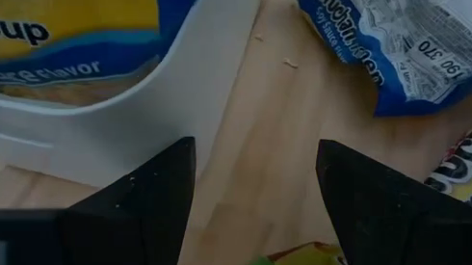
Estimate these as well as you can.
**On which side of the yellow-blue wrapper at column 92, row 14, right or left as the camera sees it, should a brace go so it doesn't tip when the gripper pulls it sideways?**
right

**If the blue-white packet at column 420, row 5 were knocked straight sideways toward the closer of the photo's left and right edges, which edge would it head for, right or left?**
right

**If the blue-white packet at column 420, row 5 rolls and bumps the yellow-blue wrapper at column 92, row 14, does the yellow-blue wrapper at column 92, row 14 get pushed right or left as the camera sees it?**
left

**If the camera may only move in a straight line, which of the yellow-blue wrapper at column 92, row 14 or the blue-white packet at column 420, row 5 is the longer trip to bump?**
the blue-white packet

